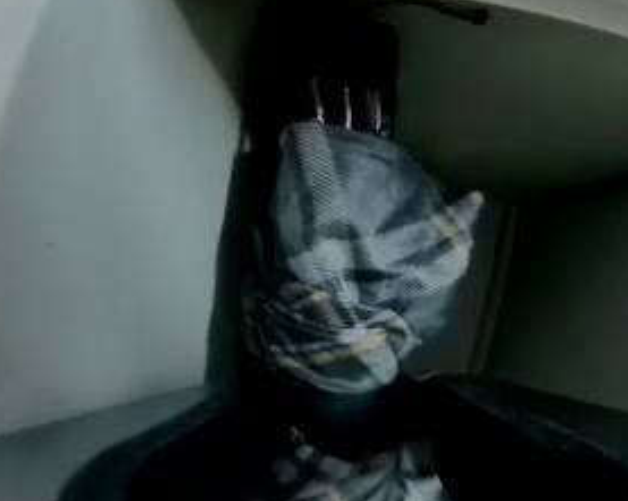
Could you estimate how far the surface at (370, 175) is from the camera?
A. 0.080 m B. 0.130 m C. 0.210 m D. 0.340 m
A
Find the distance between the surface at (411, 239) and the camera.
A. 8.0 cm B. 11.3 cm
A
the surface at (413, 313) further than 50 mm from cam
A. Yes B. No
A
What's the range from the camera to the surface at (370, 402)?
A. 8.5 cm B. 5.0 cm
A
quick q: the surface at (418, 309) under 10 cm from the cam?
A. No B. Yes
B
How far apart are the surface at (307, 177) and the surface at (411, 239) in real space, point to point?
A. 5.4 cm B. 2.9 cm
B
